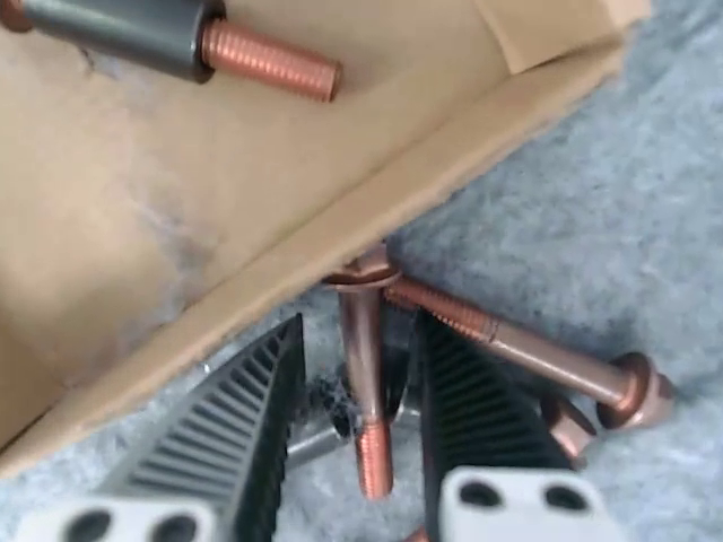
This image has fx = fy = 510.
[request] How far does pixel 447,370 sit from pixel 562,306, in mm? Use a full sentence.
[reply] Pixel 562,306 and pixel 447,370 sit about 40 millimetres from each other.
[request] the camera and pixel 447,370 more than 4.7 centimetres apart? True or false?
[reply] true
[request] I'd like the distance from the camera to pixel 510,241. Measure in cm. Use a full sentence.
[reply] Measured from the camera, pixel 510,241 is 12.1 centimetres away.
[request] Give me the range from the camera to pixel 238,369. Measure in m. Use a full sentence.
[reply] In this image, the depth of pixel 238,369 is roughly 0.106 metres.
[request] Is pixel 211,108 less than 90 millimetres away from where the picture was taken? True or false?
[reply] false
